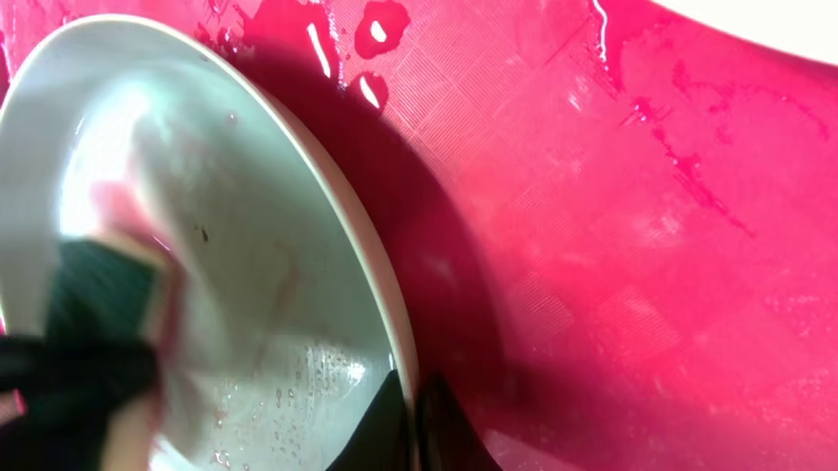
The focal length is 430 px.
1. Side of the tray at <627, 262> with respect to the end effector: left or right? Tell me briefly.
right
2. in the cam frame, jaws up or down toward the tray at <627, 262>
Tell me briefly.
Up, as the camera sees it.
3. is the sponge at <100, 308> on the gripper's right side
nope
